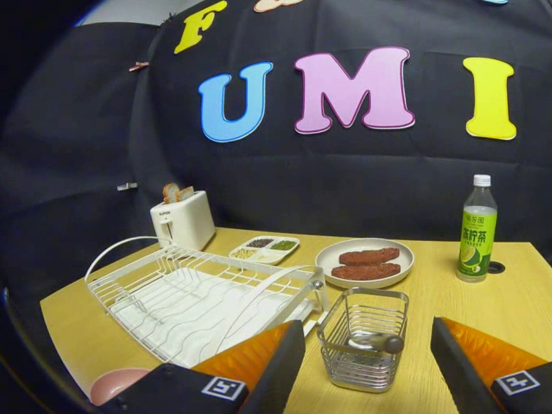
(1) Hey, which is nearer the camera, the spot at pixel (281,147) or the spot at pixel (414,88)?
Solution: The closer one is the spot at pixel (414,88).
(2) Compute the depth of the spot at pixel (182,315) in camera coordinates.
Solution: 16.0in or so.
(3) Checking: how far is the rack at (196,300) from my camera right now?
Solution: Its depth is about 18.0in.
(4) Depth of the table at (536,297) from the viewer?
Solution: 8.7in, roughly.
